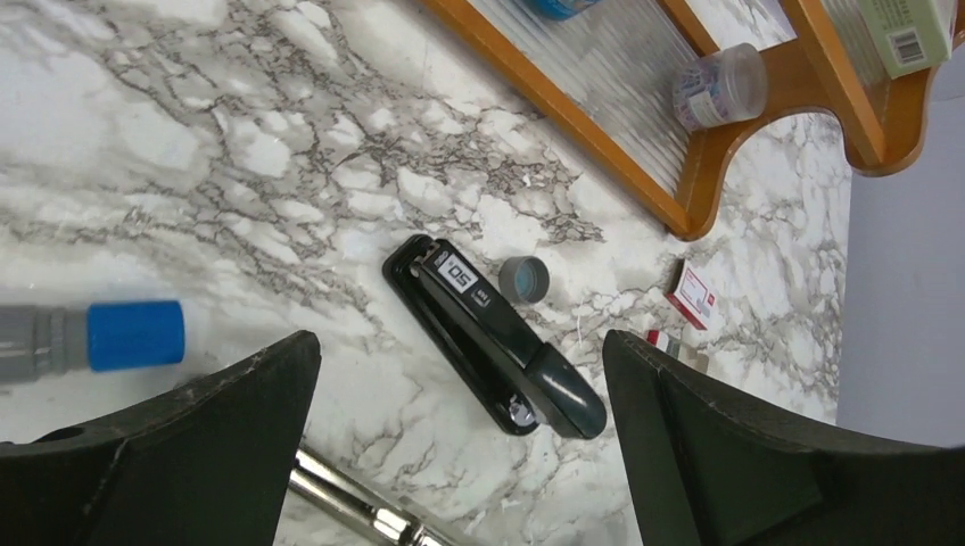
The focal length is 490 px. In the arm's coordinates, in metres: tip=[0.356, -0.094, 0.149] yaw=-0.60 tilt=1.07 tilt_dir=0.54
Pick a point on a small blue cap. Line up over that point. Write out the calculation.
Small blue cap: at (135, 330)
Spot straight below the gripper: (314, 325)
Offset right in the image ≈ -0.077 m
Offset up in the image ≈ 0.001 m
Image right, in the arm's axes = (cos(yaw), sin(yaw)) = (cos(-0.60), sin(-0.60)) = (0.825, -0.565)
Image up, in the arm's axes = (-sin(yaw), cos(yaw)) = (0.565, 0.825)
Move = offset right * image right + offset up * image up = -0.077 * (0.825, -0.565) + 0.001 * (0.565, 0.825) = (-0.063, 0.044) m
Goal = tip + move = (0.356, -0.094) + (-0.063, 0.044) = (0.293, -0.050) m
Length of the move = sqrt((-0.063)^2 + 0.044^2) = 0.077 m
Lined up before the move (within 0.02 m)? 0.077 >= 0.02, so no
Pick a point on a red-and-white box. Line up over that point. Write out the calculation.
Red-and-white box: at (692, 296)
Spot straight below the gripper: (314, 325)
Offset right in the image ≈ 0.343 m
Offset up in the image ≈ 0.018 m
Image right, in the arm's axes = (cos(yaw), sin(yaw)) = (cos(-0.60), sin(-0.60)) = (0.825, -0.565)
Image up, in the arm's axes = (-sin(yaw), cos(yaw)) = (0.565, 0.825)
Move = offset right * image right + offset up * image up = 0.343 * (0.825, -0.565) + 0.018 * (0.565, 0.825) = (0.293, -0.179) m
Goal = tip + move = (0.356, -0.094) + (0.293, -0.179) = (0.649, -0.273) m
Length of the move = sqrt(0.293^2 + (-0.179)^2) = 0.343 m
Lined up before the move (within 0.02 m)? 0.343 >= 0.02, so no
